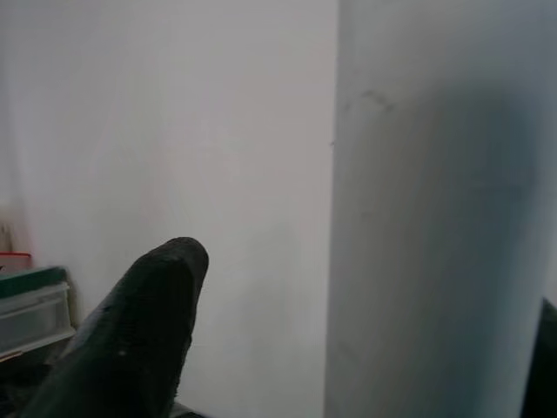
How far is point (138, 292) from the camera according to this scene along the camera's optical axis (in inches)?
2.76

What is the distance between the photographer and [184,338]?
7.4 centimetres

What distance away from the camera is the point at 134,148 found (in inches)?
30.27

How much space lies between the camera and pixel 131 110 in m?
0.766

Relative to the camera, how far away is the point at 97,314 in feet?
0.215

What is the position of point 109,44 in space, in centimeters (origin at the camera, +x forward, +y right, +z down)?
(78.5, -38.7, -36.9)

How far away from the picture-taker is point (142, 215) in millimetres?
767

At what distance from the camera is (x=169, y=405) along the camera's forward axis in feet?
0.217

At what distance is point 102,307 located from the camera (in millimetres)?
67

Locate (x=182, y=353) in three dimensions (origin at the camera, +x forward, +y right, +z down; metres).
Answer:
(0.072, -0.021, 0.029)

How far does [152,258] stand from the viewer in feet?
0.263

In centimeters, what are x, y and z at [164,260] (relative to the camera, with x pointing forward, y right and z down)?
(7.9, -2.7, 1.1)
